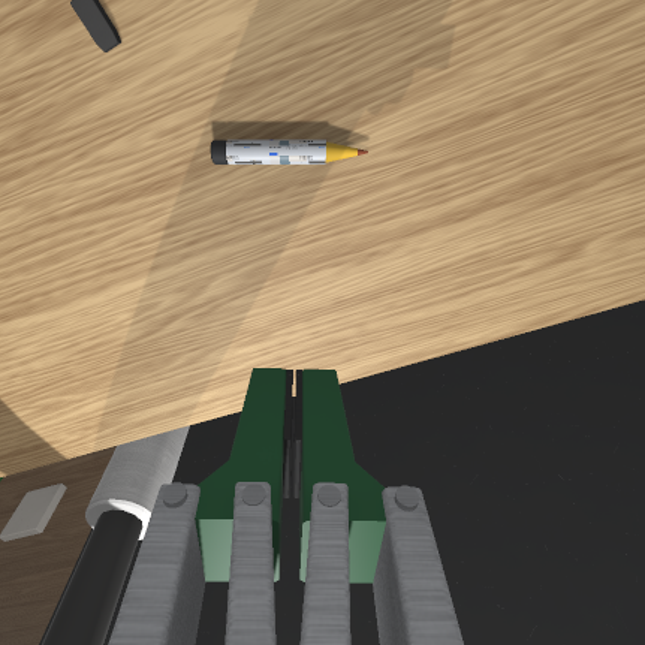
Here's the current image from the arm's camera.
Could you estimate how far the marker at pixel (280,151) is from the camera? 28.9 cm.
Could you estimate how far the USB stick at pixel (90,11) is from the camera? Around 24.6 cm.
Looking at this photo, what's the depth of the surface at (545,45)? I'd say 27.2 cm.
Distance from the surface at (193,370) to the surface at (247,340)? Close to 6.8 cm.
